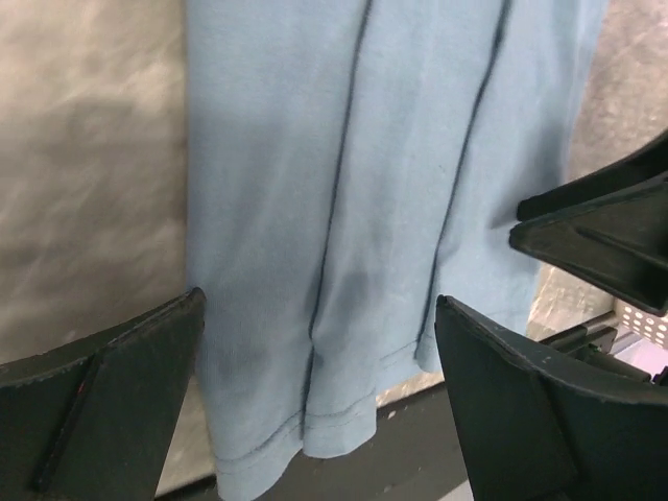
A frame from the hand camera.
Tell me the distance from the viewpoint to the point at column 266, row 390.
Its depth is about 178 millimetres.
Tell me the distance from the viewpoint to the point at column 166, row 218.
Its depth is about 137 millimetres.
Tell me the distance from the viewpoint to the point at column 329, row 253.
Its depth is about 181 millimetres.
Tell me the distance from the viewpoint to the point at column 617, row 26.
Its depth is about 278 millimetres.
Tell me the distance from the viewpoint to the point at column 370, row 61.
Its depth is about 162 millimetres.
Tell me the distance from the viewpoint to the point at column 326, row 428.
Its depth is about 199 millimetres.
